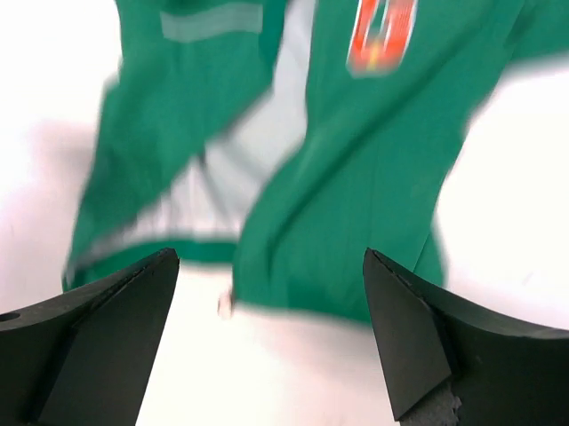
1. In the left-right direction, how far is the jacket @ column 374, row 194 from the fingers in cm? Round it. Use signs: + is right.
9
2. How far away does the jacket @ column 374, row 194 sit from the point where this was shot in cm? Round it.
33
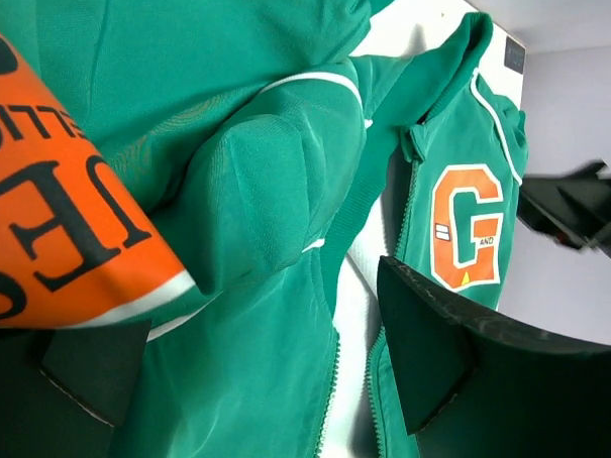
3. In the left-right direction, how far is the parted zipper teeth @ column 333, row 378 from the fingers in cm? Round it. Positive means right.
4
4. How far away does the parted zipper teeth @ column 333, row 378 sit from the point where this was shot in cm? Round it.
25
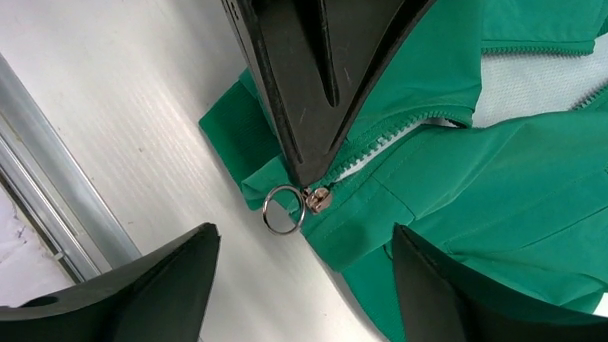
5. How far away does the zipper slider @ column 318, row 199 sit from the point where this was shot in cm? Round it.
17
